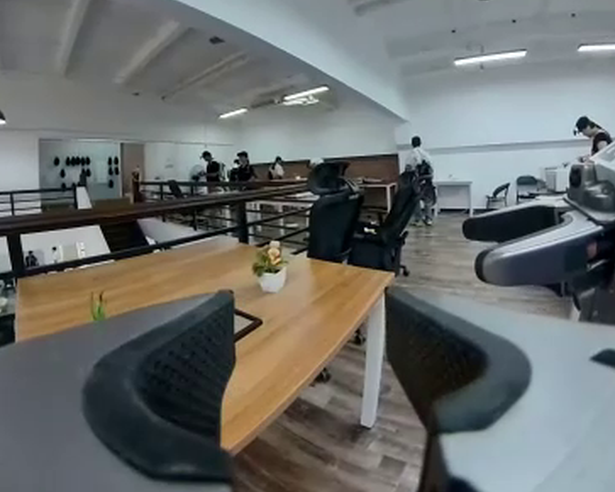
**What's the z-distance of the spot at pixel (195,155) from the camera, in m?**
5.173 metres

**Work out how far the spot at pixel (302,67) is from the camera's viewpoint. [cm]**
200.1 centimetres

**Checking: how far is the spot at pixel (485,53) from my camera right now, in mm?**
3051 millimetres

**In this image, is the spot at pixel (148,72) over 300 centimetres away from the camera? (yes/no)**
Yes

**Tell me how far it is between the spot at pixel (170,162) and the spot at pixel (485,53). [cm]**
679.3 centimetres

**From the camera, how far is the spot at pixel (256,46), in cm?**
156.0 centimetres

